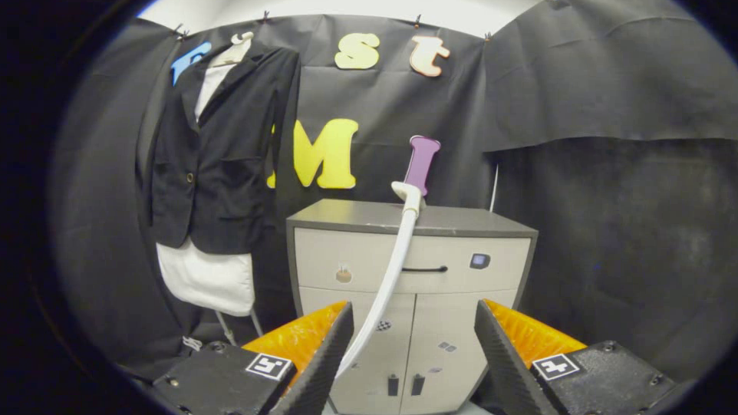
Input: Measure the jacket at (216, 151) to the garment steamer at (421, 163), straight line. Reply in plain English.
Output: Just about 0.751 m.
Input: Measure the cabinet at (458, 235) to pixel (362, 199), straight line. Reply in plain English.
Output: Just about 0.585 m.
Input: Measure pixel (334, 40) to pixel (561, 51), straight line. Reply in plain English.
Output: Just about 0.929 m.
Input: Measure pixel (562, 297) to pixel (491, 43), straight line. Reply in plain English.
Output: Just about 1.227 m.
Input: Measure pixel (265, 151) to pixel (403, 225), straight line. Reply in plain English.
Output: Just about 0.368 m.
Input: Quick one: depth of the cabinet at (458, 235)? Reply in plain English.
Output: 0.438 m from the camera.
